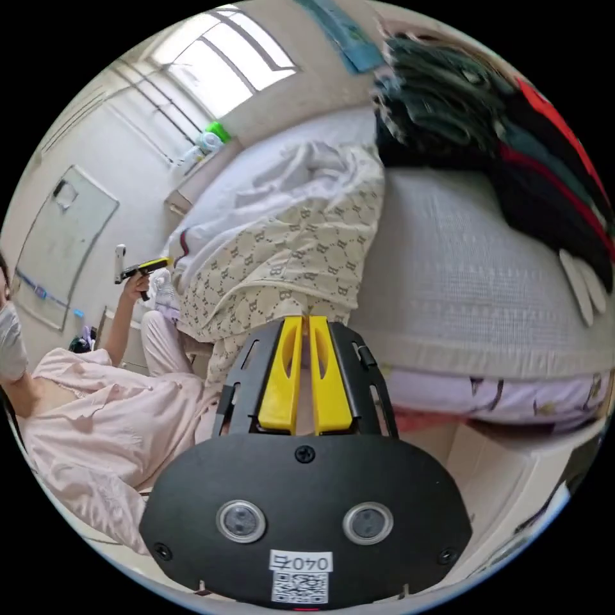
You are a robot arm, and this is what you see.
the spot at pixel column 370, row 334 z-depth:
24 cm
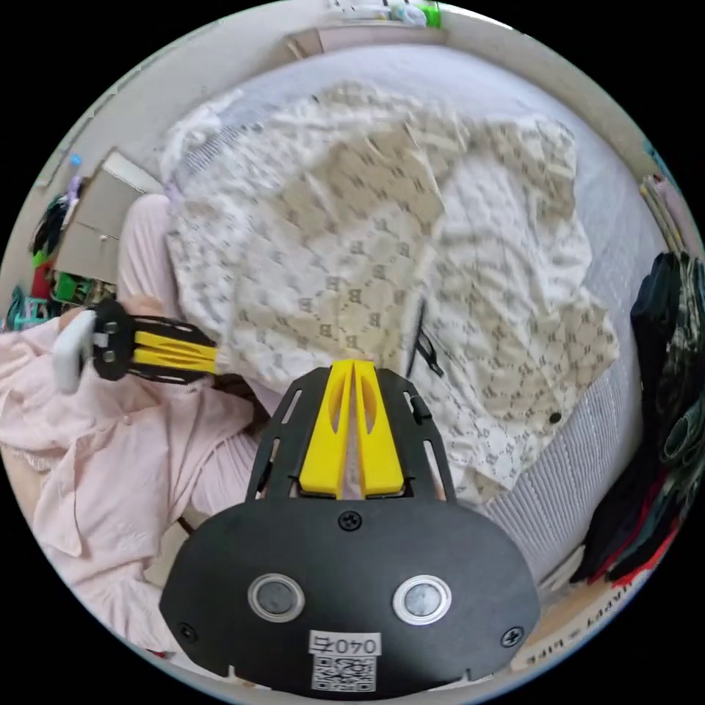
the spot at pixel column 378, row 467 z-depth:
6 cm
